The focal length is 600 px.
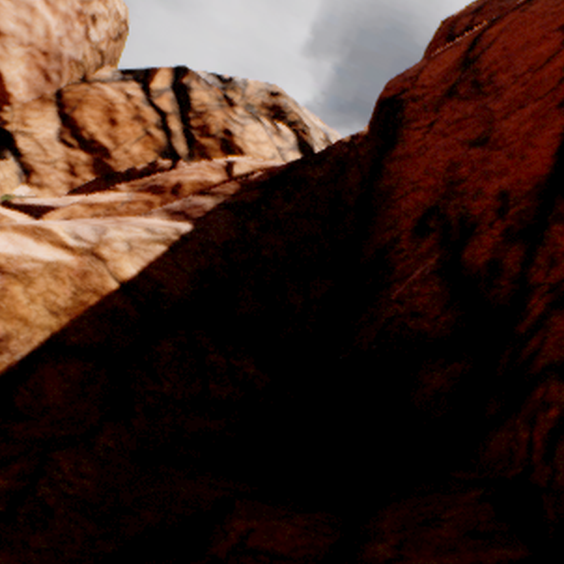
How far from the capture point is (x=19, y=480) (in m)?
6.87

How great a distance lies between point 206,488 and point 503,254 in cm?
554

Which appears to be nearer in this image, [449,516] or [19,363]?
[449,516]

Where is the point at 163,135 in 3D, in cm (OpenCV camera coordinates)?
(-708, -838, 3561)

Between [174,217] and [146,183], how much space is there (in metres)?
4.53

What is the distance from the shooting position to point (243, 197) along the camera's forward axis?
11838 millimetres

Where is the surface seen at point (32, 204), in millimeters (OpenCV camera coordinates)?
(-6887, -2065, 16228)

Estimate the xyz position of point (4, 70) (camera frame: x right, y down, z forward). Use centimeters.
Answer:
(-1558, -1165, 3369)

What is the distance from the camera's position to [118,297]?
8.83 metres

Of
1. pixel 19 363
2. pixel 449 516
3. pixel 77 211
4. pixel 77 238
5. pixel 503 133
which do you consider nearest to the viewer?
pixel 449 516

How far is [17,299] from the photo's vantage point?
308 inches

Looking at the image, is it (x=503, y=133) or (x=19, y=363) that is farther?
(x=503, y=133)

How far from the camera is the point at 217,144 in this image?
3617 centimetres

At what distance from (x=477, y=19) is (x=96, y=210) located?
34.6 ft

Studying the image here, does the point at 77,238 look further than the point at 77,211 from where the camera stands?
No

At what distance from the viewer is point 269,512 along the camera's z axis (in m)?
7.04

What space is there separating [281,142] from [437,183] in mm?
28898

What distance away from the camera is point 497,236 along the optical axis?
959cm

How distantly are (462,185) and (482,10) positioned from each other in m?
7.54

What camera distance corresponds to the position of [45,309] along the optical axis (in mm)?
8031

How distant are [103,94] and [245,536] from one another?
35.0 m

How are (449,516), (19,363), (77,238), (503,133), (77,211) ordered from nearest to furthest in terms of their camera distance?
1. (449,516)
2. (19,363)
3. (77,238)
4. (503,133)
5. (77,211)

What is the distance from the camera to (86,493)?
7048 mm
